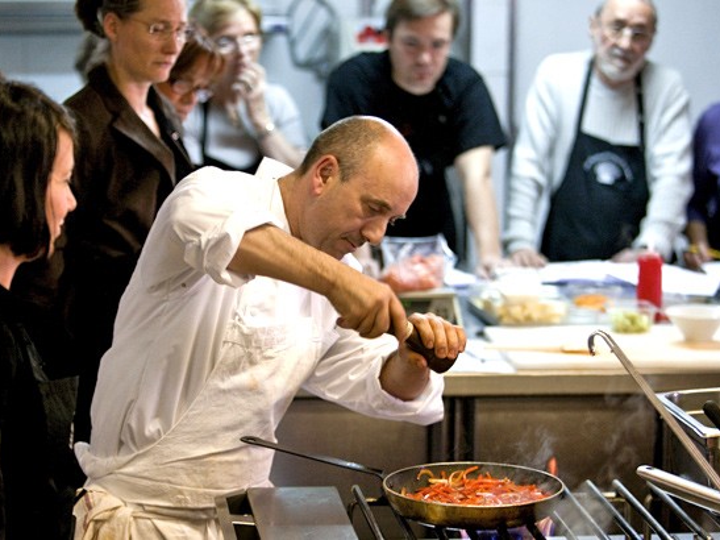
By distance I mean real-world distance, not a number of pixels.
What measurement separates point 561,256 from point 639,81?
0.86m

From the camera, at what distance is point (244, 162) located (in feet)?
17.3

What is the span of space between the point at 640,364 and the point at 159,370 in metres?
1.59

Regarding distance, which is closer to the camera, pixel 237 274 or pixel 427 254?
pixel 237 274

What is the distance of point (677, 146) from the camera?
217 inches

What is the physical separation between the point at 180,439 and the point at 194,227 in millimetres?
575

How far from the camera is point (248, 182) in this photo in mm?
2595

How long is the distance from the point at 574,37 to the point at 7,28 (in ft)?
9.57

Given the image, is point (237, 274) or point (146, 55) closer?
point (237, 274)

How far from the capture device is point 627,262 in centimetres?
497

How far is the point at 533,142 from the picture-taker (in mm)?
5728

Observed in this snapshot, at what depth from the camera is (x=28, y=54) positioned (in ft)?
21.6

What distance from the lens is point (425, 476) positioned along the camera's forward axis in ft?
7.67

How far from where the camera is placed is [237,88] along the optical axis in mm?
5238

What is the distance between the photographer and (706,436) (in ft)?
7.53

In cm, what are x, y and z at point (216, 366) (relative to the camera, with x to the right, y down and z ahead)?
(-29, 20, 261)

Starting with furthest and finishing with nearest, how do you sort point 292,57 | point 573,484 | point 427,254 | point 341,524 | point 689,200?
point 292,57 → point 689,200 → point 427,254 → point 573,484 → point 341,524

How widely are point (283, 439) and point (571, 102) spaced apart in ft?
8.65

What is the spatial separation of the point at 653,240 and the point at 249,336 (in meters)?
3.05

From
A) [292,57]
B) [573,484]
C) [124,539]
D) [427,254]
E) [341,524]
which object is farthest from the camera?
[292,57]

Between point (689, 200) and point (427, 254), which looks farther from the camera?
point (689, 200)

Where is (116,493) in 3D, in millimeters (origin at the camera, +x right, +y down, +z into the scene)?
(-498, 457, 2638)

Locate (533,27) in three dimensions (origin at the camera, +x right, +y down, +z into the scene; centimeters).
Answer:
(91, -127, 673)
